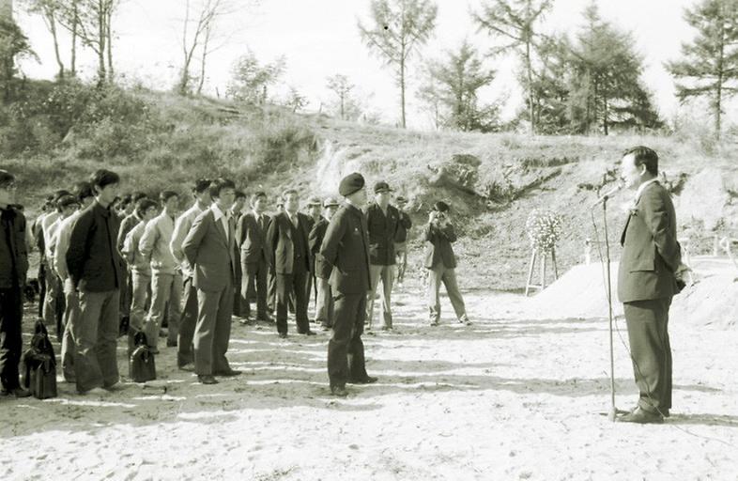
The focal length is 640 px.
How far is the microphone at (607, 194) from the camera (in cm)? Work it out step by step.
Opposite edges: (591, 207), (623, 183)
True size across the line of sight ≈ 31.0 cm
Apparent size = √((623 − 591)² + (207 − 183)²) = 40 px
Distance = focal length × true size ÷ apparent size = 640 × 31.0 ÷ 40 = 496.0 cm
